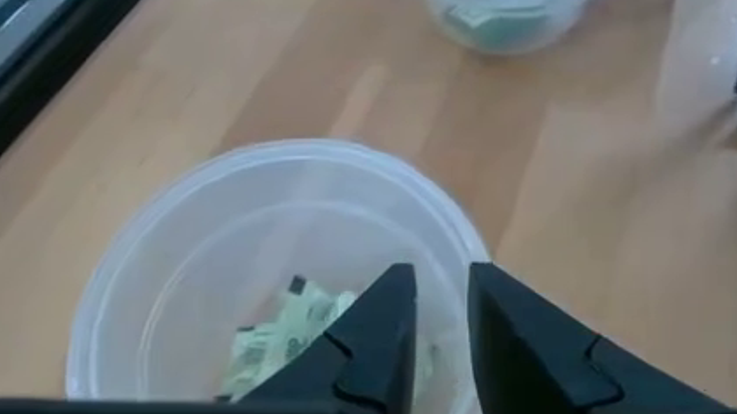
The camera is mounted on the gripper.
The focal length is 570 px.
How far from the camera would you say pixel x=516, y=153 is? A rough figure will do. 10 inches.
How far from the camera would you say pixel x=151, y=99 is? A rough figure will do. 12 inches.
How far from the camera would you say pixel x=125, y=272 is? A rough figure will do. 6 inches.
How far from the camera would you say pixel x=150, y=160 is? A rough figure will do. 11 inches.
How far from the camera would you say pixel x=223, y=93 is? A rough figure will do. 11 inches.
